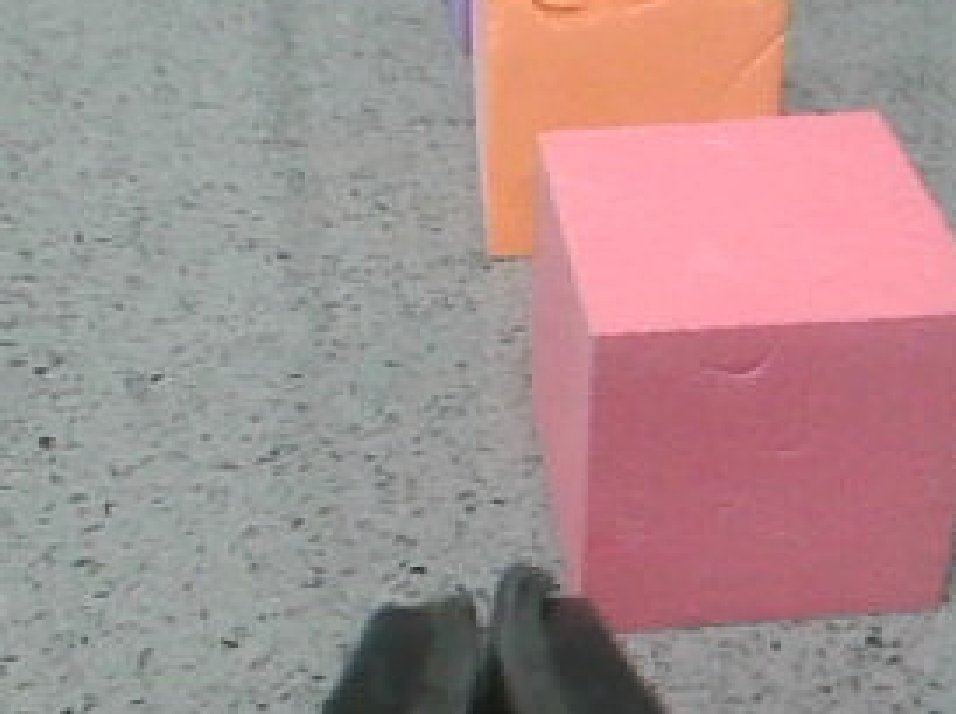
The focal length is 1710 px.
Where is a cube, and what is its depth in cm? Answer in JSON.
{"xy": [761, 306], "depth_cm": 24.5}
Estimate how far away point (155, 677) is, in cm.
26.9
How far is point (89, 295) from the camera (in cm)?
35.5
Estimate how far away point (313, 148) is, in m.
0.40
